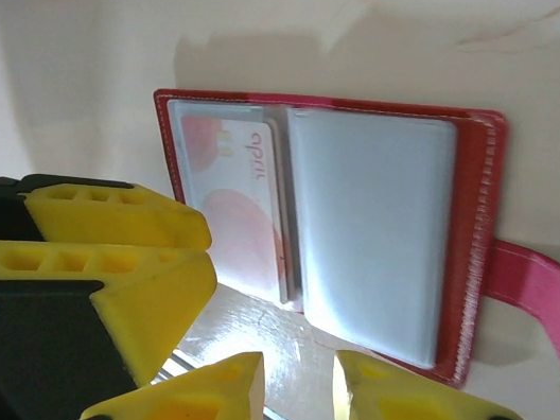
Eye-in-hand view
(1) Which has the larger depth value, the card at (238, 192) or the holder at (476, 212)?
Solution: The card
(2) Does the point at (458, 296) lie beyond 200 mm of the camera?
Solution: No
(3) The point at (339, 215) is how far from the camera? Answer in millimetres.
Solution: Roughly 156 mm
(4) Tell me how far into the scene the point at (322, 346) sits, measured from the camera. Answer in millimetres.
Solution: Roughly 205 mm
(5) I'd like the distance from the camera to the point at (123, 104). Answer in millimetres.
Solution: Roughly 240 mm
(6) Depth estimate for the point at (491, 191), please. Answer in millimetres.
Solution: Roughly 119 mm
